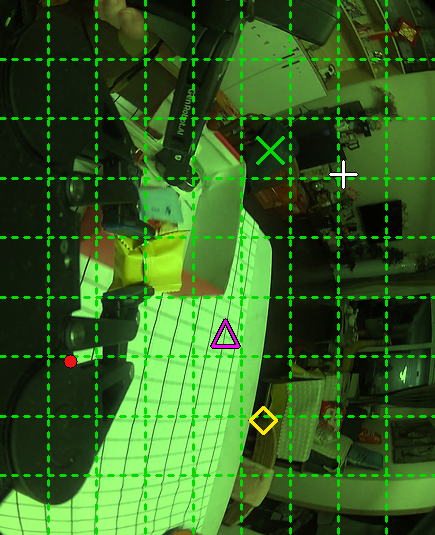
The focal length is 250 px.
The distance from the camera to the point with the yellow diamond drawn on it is 66.0 cm.
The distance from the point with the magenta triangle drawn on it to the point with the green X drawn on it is 73.0 cm.
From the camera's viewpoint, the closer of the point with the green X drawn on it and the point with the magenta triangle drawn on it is the point with the magenta triangle drawn on it.
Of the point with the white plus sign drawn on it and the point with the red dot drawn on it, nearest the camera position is the point with the red dot drawn on it.
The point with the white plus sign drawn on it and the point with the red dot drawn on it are 326.3 cm apart.
